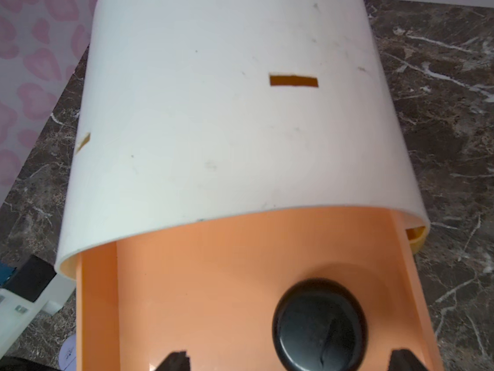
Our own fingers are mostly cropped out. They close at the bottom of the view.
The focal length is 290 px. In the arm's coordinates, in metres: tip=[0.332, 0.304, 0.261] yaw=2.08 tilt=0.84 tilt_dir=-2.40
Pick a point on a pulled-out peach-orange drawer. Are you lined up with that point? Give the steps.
Pulled-out peach-orange drawer: at (213, 301)
Spot straight below the gripper: (314, 352)
Gap right in the image: about -0.063 m
Gap up in the image: about 0.023 m
Image right, in the arm's axes = (cos(yaw), sin(yaw)) = (cos(2.08), sin(2.08)) = (-0.487, 0.873)
Image up, in the arm's axes = (-sin(yaw), cos(yaw)) = (-0.873, -0.487)
Move = gap right * image right + gap up * image up = -0.063 * (-0.487, 0.873) + 0.023 * (-0.873, -0.487) = (0.011, -0.066) m
New position = tip + move = (0.332, 0.304) + (0.011, -0.066) = (0.343, 0.238) m
Length of the move = sqrt(0.011^2 + (-0.066)^2) = 0.067 m
Lined up (within 0.02 m)? 0.067 >= 0.02, so no
